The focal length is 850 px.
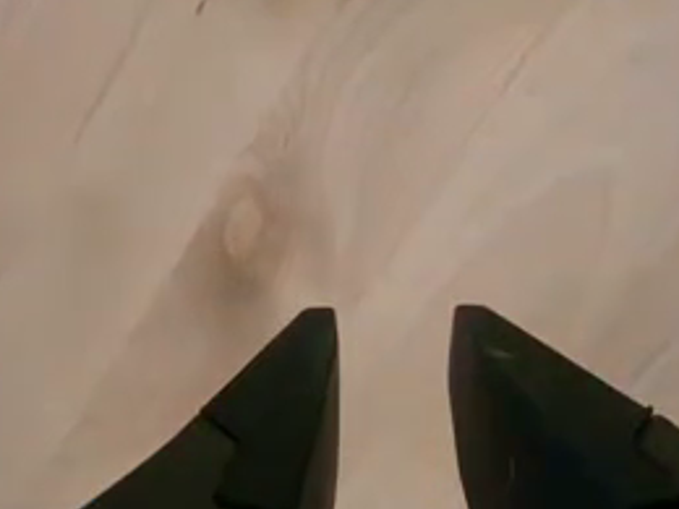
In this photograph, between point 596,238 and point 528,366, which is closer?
point 528,366

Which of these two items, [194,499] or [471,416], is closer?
[194,499]

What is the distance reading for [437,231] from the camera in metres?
0.19

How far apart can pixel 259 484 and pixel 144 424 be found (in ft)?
0.54

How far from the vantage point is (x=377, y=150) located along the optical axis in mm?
196

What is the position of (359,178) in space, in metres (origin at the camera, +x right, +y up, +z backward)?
(0.004, 0.018, -0.198)

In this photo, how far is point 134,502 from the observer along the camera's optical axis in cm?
6.0

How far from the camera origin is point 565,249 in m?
0.18

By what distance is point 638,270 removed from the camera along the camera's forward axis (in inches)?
6.83

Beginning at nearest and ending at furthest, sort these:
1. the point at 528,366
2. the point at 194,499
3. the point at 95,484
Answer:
the point at 194,499 < the point at 528,366 < the point at 95,484

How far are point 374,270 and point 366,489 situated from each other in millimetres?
50

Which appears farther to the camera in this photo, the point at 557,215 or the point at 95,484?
the point at 95,484

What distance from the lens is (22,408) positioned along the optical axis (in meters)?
0.24

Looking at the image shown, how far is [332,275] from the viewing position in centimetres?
20.0

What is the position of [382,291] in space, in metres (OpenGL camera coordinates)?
(0.010, -0.008, -0.195)

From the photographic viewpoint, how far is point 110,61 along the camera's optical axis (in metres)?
0.23

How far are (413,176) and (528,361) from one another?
0.11 meters

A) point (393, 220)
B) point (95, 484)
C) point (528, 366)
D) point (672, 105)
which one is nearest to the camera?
point (528, 366)

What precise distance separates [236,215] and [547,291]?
3.05 inches

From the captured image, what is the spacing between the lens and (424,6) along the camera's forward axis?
192 millimetres

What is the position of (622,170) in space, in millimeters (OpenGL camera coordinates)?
(58, 17, -175)
